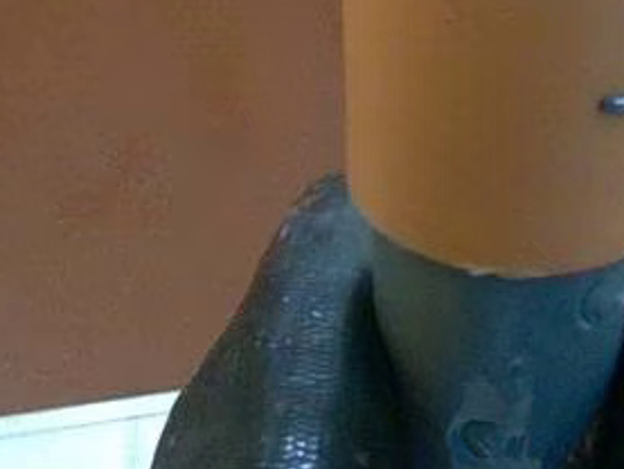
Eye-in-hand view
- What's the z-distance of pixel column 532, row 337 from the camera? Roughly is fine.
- 6 cm.
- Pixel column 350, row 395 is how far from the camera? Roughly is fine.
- 6 cm.
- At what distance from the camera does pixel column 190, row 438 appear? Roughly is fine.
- 6 cm.
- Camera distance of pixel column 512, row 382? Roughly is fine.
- 7 cm.
